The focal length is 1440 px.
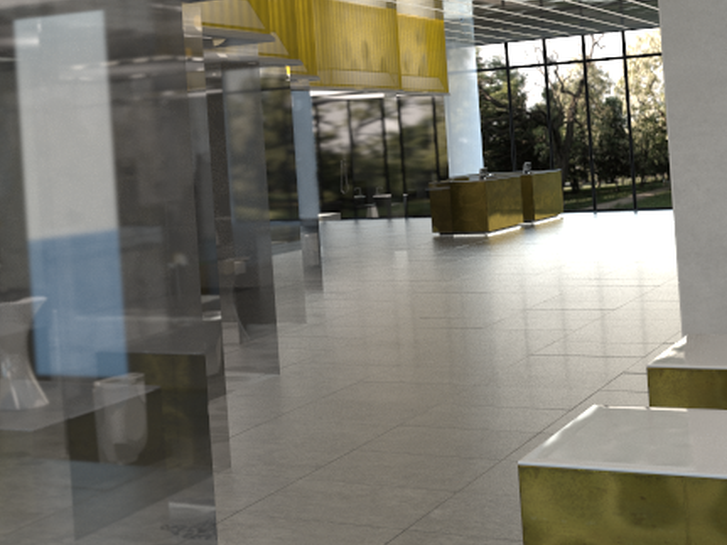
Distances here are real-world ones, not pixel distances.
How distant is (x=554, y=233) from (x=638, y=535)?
35.3 m

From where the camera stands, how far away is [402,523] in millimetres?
10472

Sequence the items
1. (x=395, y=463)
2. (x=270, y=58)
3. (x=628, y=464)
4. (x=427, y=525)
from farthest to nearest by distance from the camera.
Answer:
1. (x=270, y=58)
2. (x=395, y=463)
3. (x=427, y=525)
4. (x=628, y=464)

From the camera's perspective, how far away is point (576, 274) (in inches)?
1152

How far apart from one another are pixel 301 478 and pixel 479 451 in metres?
1.74

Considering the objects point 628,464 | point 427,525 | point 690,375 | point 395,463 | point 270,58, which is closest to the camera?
point 628,464

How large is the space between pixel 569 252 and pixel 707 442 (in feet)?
90.9

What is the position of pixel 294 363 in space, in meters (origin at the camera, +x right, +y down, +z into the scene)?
(-0.86, 1.10, 18.23)

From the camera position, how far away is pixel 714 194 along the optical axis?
1248cm

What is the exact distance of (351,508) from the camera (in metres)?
10.9

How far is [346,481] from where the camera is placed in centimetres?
1175

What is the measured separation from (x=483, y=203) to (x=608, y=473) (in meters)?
35.7

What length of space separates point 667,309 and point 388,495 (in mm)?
12382

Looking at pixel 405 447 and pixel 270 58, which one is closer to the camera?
pixel 405 447

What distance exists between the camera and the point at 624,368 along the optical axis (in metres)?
17.4

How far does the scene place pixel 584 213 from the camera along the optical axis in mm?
51799

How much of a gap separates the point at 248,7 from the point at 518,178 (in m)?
29.5

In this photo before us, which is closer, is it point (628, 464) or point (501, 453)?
point (628, 464)

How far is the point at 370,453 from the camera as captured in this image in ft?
42.2

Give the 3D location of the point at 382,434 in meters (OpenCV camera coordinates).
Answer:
(0.10, 1.43, 13.67)

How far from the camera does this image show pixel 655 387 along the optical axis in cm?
965

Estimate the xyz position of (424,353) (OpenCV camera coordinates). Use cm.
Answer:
(65, 97, 1890)

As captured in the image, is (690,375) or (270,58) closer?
(690,375)
